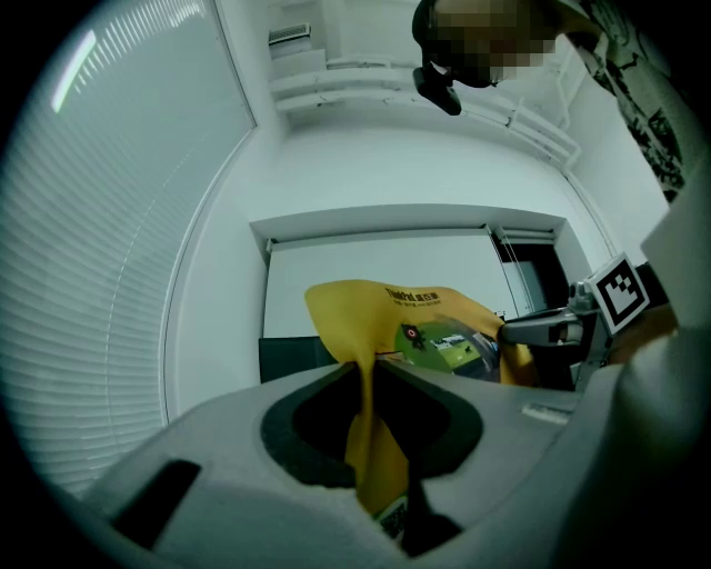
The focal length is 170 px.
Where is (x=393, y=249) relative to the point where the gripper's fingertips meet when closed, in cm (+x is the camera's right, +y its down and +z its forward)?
(15.3, -20.8, 64.5)

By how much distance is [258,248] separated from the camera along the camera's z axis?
2.519ft

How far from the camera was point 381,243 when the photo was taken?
0.764 m

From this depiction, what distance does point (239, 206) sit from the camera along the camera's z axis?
62.3 cm

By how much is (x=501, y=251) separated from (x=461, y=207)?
1.290 ft

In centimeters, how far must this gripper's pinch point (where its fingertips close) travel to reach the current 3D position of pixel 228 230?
73.8

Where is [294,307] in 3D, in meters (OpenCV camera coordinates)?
(-0.272, 0.103, 0.684)

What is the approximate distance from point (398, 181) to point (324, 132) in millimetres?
807

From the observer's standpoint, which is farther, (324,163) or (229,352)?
(324,163)

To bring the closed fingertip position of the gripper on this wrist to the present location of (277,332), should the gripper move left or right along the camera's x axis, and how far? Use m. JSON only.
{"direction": "left", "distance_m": 0.352}

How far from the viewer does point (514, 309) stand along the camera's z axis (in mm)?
645

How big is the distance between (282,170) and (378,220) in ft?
2.245

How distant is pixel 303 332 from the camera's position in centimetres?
65.0

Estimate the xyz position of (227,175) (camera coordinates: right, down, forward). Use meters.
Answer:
(-0.555, -0.457, 0.526)

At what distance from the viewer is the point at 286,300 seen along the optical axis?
0.695 meters

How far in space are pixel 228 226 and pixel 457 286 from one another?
39.56 inches

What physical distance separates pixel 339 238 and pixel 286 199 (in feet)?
1.165

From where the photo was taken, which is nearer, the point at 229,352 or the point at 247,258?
the point at 229,352

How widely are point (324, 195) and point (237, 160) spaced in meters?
0.465

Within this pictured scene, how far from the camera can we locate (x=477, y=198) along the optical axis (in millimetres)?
757

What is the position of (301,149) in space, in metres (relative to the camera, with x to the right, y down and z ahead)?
(-0.393, -0.920, 0.941)

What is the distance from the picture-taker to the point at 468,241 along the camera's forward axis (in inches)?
30.06

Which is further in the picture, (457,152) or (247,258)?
(457,152)

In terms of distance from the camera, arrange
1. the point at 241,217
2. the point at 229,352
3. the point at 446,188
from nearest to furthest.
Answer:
the point at 229,352
the point at 241,217
the point at 446,188

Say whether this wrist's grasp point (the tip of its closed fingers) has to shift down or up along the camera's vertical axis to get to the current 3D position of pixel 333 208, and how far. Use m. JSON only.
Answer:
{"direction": "up", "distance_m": 0.401}

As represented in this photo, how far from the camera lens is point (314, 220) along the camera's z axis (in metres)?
0.761

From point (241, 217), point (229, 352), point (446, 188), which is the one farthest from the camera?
point (446, 188)
